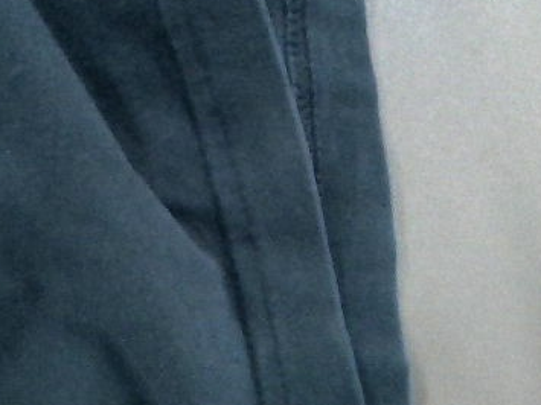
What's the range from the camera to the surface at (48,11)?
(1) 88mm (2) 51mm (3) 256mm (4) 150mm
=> (4)
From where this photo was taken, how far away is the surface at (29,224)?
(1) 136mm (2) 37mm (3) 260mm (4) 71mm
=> (1)
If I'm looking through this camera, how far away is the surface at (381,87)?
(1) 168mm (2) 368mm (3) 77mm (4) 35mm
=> (1)
